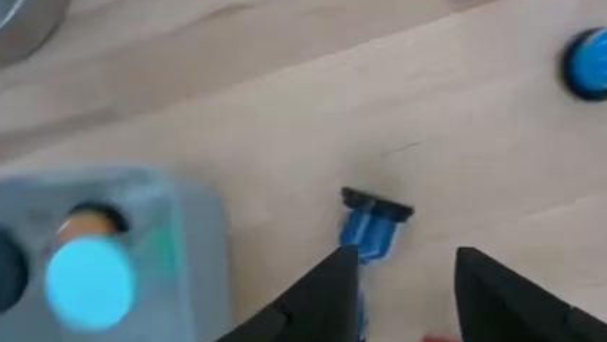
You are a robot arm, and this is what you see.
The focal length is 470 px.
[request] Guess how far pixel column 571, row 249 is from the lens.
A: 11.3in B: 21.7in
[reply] A
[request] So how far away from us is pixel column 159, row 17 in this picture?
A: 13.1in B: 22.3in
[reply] A
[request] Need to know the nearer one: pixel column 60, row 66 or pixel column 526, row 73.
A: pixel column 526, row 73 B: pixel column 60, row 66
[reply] A
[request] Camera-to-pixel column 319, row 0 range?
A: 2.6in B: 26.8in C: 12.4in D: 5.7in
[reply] C
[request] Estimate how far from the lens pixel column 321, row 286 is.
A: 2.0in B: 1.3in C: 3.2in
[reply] C
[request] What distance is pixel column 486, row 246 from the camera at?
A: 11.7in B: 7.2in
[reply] A
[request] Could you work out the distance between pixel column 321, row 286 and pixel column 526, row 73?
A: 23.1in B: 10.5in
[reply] B
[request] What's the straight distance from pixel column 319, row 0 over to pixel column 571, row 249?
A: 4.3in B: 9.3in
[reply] B
